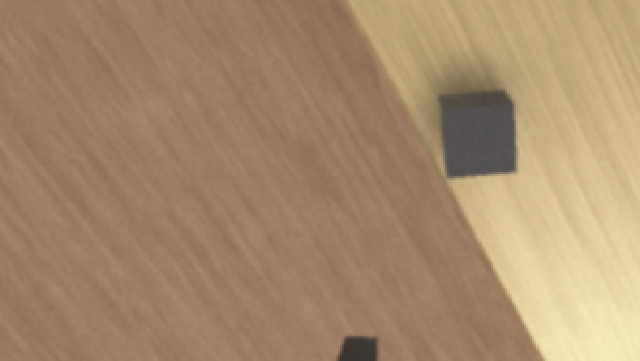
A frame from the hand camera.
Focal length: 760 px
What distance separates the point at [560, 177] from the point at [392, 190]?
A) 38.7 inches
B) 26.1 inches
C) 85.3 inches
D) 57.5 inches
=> B
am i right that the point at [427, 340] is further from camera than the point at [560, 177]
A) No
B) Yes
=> B
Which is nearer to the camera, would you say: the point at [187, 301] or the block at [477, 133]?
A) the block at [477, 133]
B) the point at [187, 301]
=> A
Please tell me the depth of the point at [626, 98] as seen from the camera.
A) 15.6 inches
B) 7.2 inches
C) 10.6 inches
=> C
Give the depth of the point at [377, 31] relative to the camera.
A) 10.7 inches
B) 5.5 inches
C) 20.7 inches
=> A
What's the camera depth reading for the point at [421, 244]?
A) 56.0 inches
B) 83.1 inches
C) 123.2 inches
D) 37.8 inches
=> D
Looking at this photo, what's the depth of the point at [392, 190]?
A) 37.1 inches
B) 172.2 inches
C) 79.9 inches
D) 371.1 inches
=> A
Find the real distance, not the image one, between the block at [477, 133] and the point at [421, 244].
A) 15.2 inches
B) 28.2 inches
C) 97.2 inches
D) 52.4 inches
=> B
